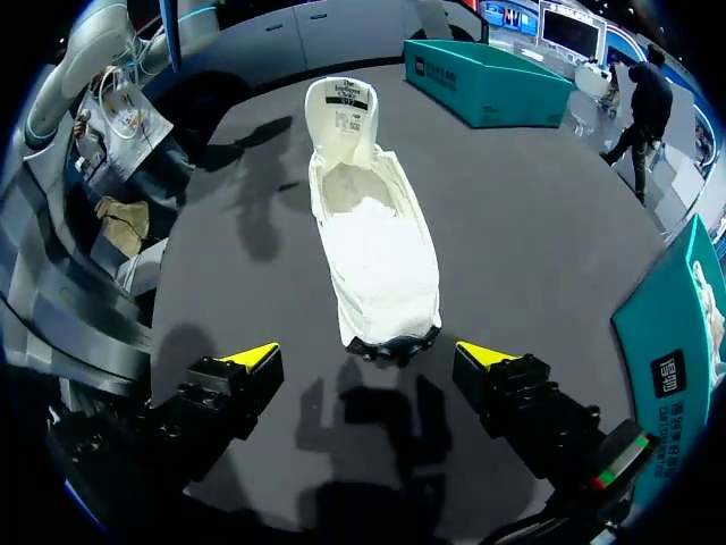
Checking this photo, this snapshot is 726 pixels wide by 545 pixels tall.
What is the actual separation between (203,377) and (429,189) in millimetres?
314

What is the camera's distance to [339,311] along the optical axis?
0.226m

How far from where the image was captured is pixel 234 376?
0.066 m

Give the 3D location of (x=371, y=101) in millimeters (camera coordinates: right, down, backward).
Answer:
(2, -121, -154)

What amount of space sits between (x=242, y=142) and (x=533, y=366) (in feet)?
2.066

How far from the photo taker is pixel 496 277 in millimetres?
232

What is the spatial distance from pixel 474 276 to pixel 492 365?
0.176m

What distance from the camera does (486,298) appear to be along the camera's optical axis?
0.222 metres

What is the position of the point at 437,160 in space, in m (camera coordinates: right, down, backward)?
(0.107, -0.157, -0.340)

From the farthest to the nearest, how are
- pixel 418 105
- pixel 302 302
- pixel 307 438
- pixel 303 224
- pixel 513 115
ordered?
pixel 418 105
pixel 513 115
pixel 303 224
pixel 302 302
pixel 307 438

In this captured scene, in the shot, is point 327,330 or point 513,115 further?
point 513,115

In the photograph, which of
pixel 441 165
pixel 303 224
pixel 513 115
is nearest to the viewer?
pixel 303 224

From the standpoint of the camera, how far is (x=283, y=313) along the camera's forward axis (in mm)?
239

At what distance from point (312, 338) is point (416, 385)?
10.8 cm

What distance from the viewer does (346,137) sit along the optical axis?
0.184 m

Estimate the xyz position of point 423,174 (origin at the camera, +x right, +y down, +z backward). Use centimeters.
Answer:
(8.0, -12.6, -32.4)

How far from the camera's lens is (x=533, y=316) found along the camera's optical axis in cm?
20.4

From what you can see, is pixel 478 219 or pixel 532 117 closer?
pixel 478 219

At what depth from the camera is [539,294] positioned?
21.4cm

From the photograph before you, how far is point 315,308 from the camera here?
0.784 ft

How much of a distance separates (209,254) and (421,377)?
31.7 cm

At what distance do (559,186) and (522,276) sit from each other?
8.40 inches

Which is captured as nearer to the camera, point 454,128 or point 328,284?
point 328,284
